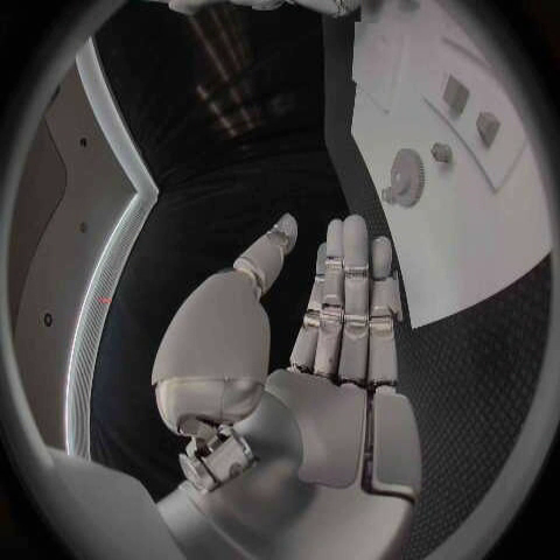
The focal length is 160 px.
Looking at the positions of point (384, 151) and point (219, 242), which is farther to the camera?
point (219, 242)

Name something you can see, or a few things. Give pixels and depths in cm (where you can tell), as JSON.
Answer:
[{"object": "black table", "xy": [222, 232], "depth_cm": 93.6}, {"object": "gear", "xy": [407, 176], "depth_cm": 13.9}, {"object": "board", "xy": [467, 232]}]

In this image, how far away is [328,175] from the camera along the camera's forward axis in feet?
2.971

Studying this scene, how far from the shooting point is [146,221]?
1.295 metres

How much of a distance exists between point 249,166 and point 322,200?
26.15 inches

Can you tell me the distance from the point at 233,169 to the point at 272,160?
328mm

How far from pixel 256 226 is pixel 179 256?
0.574m

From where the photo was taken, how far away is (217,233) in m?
0.941

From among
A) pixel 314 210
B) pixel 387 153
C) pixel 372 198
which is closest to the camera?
pixel 387 153

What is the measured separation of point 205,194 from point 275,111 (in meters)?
0.732

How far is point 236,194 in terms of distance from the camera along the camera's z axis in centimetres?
103.7

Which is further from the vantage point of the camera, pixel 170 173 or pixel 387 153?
pixel 170 173

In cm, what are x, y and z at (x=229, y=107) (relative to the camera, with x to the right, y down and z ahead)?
(-36.6, -96.1, 82.6)

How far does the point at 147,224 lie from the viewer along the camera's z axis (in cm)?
126.1

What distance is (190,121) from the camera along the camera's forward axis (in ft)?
2.956

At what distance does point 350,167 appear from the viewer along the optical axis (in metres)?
0.339

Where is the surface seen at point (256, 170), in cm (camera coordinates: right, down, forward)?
(-19.4, -65.9, 108.3)

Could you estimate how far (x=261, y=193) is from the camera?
98.0 cm
